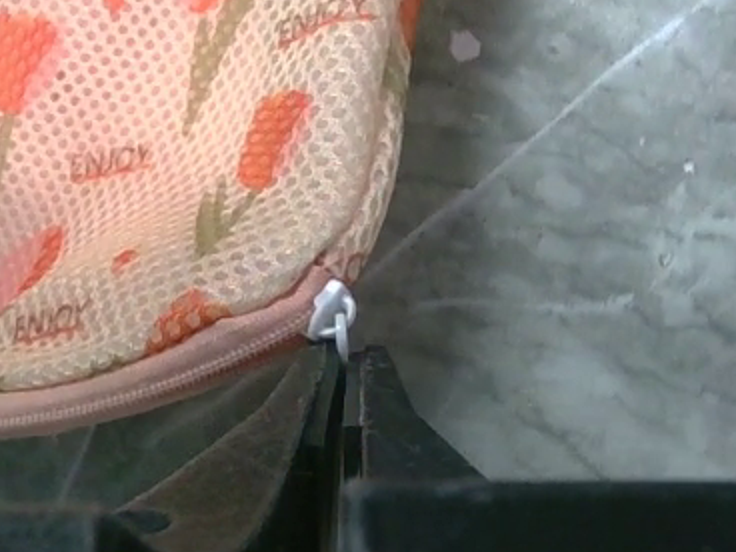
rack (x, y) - not in view
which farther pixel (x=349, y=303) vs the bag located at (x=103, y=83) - the bag located at (x=103, y=83)
